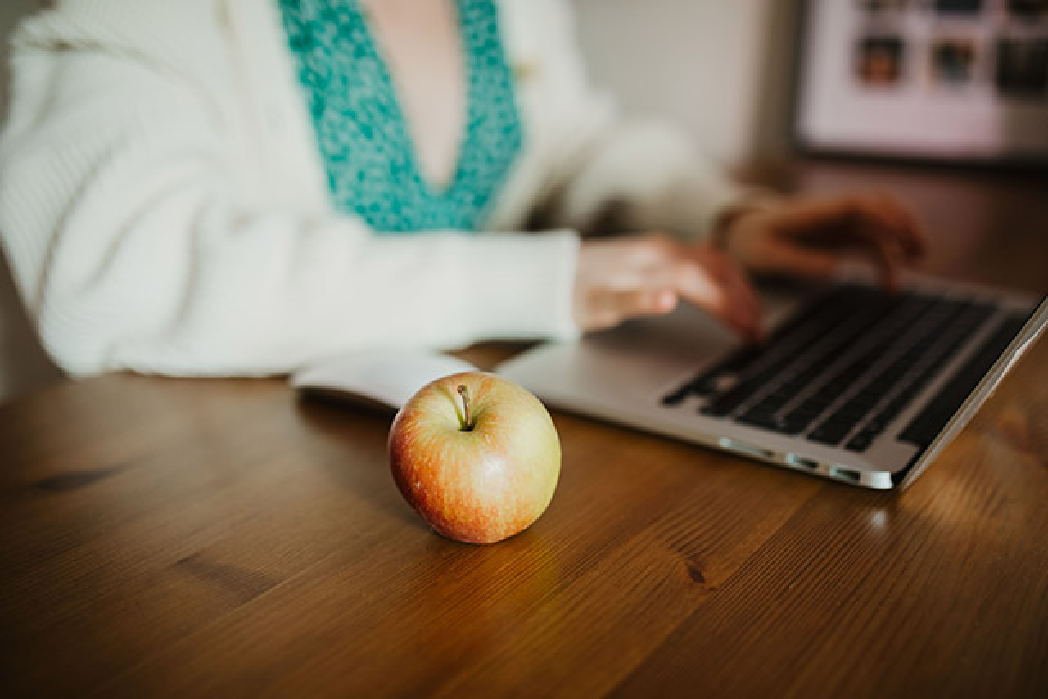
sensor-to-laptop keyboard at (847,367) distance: 595 mm
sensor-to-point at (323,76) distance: 696 mm
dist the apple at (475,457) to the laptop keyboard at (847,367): 249 mm
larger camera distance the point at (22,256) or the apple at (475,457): The point at (22,256)
